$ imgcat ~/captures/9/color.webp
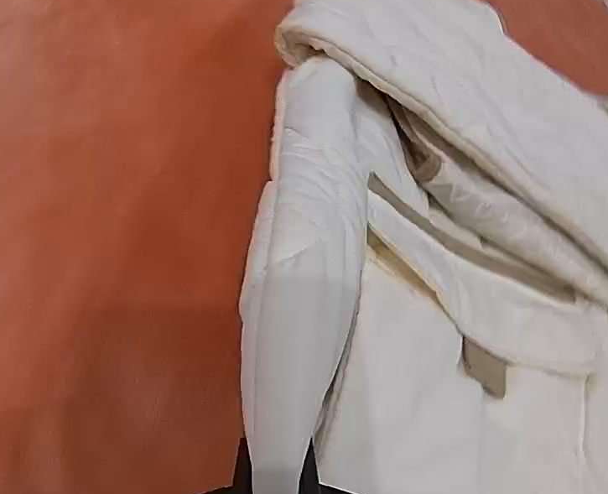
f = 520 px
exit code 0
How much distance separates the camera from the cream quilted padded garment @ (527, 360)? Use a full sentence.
The distance between the lens and the cream quilted padded garment @ (527, 360) is 19.8 cm.
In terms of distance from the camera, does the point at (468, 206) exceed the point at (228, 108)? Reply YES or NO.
NO
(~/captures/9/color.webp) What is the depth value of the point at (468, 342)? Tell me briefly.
The point at (468, 342) sits 19.0 cm from the camera.
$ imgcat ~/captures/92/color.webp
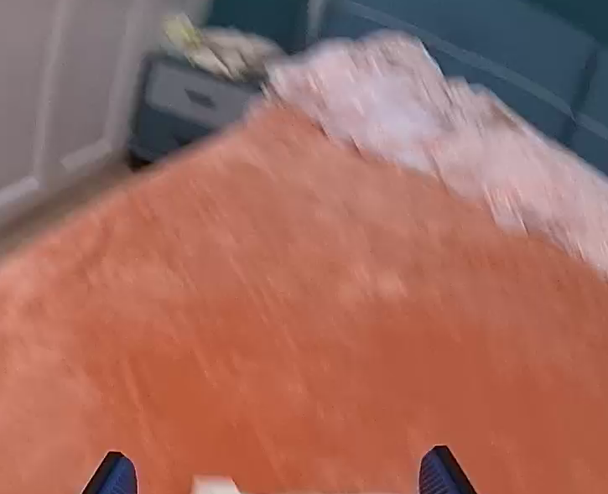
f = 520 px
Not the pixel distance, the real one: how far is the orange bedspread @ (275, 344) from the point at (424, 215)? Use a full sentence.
The distance from the orange bedspread @ (275, 344) to the point at (424, 215) is 61.9 cm.
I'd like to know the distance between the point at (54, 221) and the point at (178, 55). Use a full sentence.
distance from the point at (54, 221) to the point at (178, 55) is roughly 70.7 cm
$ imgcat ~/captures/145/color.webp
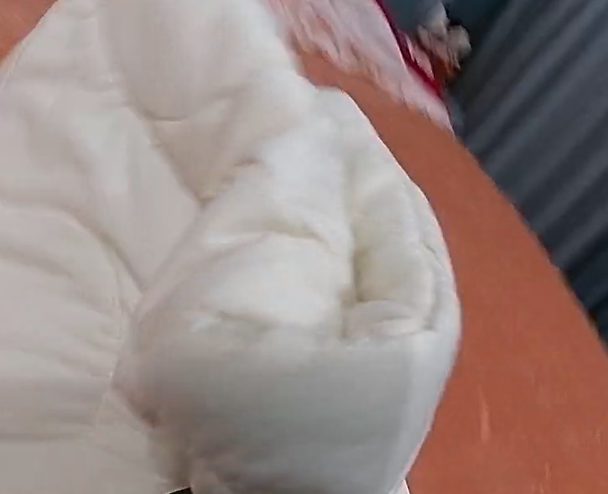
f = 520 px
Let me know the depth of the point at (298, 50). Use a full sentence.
From the lens, the point at (298, 50) is about 122.4 cm away.
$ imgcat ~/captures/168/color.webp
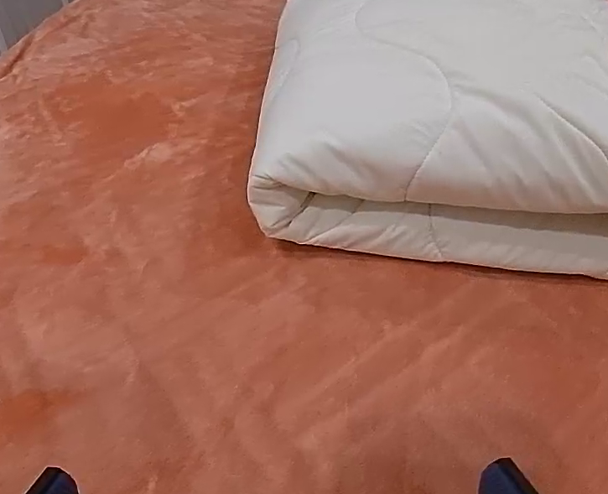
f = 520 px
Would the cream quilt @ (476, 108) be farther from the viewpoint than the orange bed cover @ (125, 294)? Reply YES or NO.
NO
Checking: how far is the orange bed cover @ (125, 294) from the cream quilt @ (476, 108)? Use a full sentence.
The distance of the orange bed cover @ (125, 294) from the cream quilt @ (476, 108) is about 20.2 cm.
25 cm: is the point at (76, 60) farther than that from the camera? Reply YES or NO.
YES
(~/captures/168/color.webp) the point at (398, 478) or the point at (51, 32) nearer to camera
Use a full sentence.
Comparing how far the point at (398, 478) and the point at (51, 32) are from the camera, the nearer is the point at (398, 478).
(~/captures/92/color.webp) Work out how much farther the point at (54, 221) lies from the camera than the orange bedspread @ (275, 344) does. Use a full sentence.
Relative to the camera, the point at (54, 221) is deeper than the orange bedspread @ (275, 344) by 87.8 cm.
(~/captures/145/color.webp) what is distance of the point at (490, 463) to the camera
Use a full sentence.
The point at (490, 463) lies at roughly 47.9 cm from the camera.
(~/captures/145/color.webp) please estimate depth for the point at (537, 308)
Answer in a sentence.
The distance between the camera and the point at (537, 308) comes out to 89.4 cm.
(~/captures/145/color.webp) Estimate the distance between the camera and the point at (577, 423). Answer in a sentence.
The distance between the camera and the point at (577, 423) comes out to 66.8 cm.
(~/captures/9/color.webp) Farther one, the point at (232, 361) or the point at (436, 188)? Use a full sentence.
Of the point at (232, 361) and the point at (436, 188), the more remote from the camera is the point at (436, 188).
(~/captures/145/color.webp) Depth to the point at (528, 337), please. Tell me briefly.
The point at (528, 337) is at a depth of 76.5 cm.
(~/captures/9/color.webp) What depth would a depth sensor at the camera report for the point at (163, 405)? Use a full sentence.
Seen from the camera, the point at (163, 405) lies at a depth of 16.6 cm.
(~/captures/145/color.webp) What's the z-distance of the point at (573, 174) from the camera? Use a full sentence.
The distance between the lens and the point at (573, 174) is 165.3 cm.
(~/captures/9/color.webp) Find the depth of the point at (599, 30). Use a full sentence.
The z-distance from the camera to the point at (599, 30) is 79.4 cm.
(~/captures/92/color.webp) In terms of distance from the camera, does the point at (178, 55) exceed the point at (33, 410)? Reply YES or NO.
YES
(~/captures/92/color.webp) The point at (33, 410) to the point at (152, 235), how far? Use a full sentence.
Measured point to point, the point at (33, 410) and the point at (152, 235) are 30.4 cm apart.
